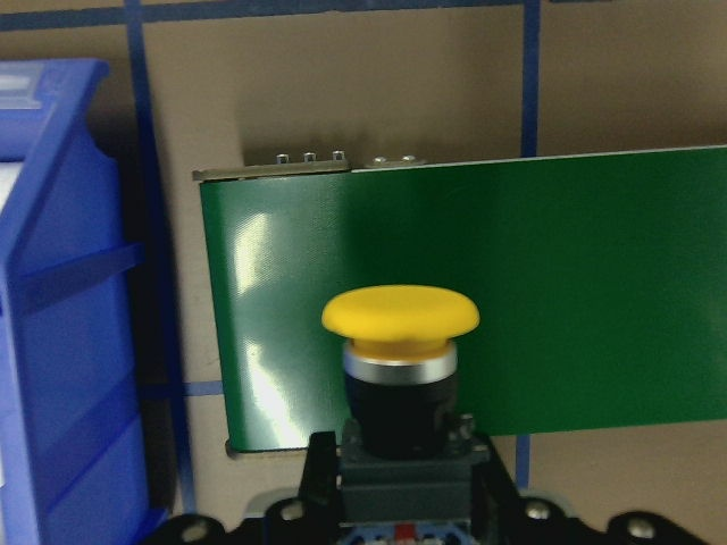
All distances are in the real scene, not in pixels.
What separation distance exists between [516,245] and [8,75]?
10.61 inches

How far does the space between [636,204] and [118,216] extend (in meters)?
0.29

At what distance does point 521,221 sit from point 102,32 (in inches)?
10.15

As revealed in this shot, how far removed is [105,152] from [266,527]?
0.910 ft

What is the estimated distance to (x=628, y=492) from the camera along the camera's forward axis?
362mm

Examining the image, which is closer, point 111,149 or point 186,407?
point 111,149

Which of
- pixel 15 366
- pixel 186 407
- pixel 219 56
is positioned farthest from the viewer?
pixel 186 407

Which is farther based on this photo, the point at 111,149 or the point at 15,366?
the point at 111,149

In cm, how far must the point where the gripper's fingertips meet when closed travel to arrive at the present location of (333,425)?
11.5

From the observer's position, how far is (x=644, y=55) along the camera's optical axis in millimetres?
304

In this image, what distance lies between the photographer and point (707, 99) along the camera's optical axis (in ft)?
1.02

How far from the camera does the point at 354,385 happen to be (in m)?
0.15

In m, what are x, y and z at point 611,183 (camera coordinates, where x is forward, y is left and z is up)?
(0.251, -0.116, 0.042)

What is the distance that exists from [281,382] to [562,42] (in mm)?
248

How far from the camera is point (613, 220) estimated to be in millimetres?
255

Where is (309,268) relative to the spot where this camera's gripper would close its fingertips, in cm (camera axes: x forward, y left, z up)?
(9.5, 4.1, 6.0)

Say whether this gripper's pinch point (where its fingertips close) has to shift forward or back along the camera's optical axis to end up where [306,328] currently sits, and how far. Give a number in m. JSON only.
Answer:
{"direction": "forward", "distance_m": 0.100}

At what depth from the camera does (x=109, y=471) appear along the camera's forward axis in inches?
11.97

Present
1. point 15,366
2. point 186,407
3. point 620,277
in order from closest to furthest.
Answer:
point 15,366
point 620,277
point 186,407

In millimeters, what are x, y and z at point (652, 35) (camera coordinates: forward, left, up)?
(303, -164, 137)

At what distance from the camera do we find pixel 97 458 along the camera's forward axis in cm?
28.9

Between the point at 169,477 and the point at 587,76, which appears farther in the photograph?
the point at 169,477

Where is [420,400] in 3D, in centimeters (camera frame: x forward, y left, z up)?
(14.2, -1.4, -3.5)

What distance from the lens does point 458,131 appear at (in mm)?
313

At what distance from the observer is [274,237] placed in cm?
25.2

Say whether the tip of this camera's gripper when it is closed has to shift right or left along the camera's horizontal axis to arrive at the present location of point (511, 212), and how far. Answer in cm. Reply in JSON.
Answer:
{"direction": "right", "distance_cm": 5.7}

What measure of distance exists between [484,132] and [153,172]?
0.20 m
